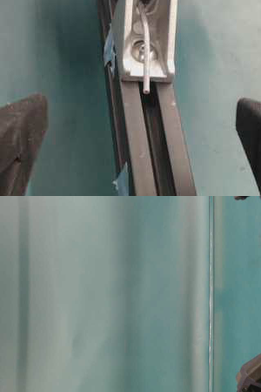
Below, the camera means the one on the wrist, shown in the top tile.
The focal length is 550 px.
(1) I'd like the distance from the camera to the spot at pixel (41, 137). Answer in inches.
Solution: roughly 6.4 in
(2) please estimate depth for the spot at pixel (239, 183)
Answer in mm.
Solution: roughly 220 mm
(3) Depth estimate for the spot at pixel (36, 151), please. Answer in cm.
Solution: roughly 15.7 cm
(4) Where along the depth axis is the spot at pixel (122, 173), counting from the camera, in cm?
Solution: roughly 18.0 cm
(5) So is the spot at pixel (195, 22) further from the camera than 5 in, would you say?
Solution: yes
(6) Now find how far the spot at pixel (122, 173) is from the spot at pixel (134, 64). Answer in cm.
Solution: roughly 3.8 cm
